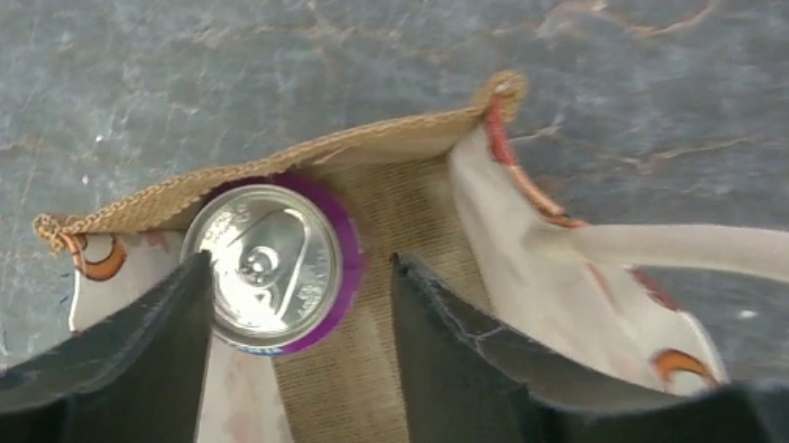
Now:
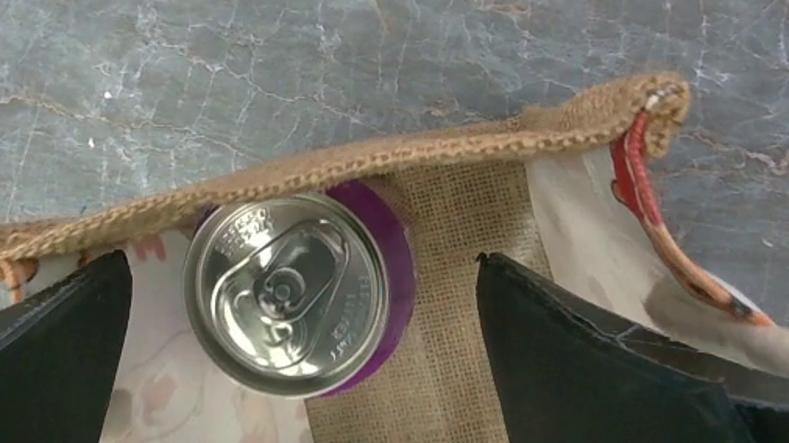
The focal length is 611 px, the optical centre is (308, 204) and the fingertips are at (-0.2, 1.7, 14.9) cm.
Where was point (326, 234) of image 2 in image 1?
[292, 220]
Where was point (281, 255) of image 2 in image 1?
[258, 236]
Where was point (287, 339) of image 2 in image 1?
[265, 302]
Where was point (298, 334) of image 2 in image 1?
[273, 297]
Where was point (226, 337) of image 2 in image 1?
[220, 305]
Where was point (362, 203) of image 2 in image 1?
[319, 196]
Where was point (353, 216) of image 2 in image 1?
[312, 204]
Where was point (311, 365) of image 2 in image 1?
[283, 323]
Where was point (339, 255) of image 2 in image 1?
[301, 235]
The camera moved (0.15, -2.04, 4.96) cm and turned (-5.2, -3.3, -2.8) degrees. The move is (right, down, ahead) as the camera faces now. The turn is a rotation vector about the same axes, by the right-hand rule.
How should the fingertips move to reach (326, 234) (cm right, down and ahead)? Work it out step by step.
Same point in image 1: (292, 220)
Lens distortion: small
Corrected for the turn = (292, 220) rotated by (5.2, 3.3, 2.8) degrees = (328, 165)
Shift in y = 165 - 234 = -69 px
Pixels from centre = 165 - 204 = -39 px
Depth = (focal length × move down - pixels from centre × move ahead) / shift = (611 × (-2.04) - (-39) × 4.96) / (-69) = (-1246.44 - (-193.44)) / (-69) = -1053 / (-69) = 15.3 cm
Right of the camera = (x - centre x) × depth / focal length = (326 - 308) × 15.3 / 611 = 0.5 cm
Down from the camera = (y - centre y) × depth / focal length = (234 - 204) × 15.3 / 611 = 0.8 cm
Offset = (right, down, depth) - fingertips = (0.5, 0.8, 15.3) - (-0.2, 1.7, 14.9) = (0.7, -0.9, 0.4) cm
If I closed now, would that point be between the fingertips? maybe
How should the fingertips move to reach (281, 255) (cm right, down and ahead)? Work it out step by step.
Same point in image 1: (258, 236)
Lens distortion: small
Corrected for the turn = (258, 236) rotated by (5.2, 3.3, 2.8) degrees = (293, 179)
Shift in y = 179 - 255 = -76 px
Pixels from centre = 179 - 204 = -25 px
Depth = (focal length × move down - pixels from centre × move ahead) / shift = (611 × (-2.04) - (-25) × 4.96) / (-76) = (-1246.44 - (-124)) / (-76) = -1122.44 / (-76) = 14.8 cm
Right of the camera = (x - centre x) × depth / focal length = (281 - 308) × 14.8 / 611 = -0.7 cm
Down from the camera = (y - centre y) × depth / focal length = (255 - 204) × 14.8 / 611 = 1.2 cm
Offset = (right, down, depth) - fingertips = (-0.7, 1.2, 14.8) - (-0.2, 1.7, 14.9) = (-0.5, -0.5, -0.1) cm
If I closed now, would that point be between the fingertips? yes
